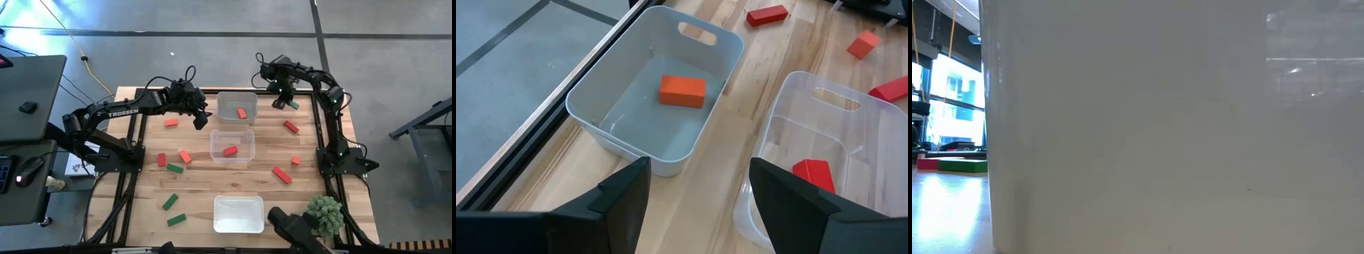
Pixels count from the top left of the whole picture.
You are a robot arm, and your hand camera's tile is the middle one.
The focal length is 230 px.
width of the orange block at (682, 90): 3.8 centimetres
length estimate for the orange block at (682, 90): 6.1 centimetres
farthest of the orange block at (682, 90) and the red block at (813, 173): the orange block
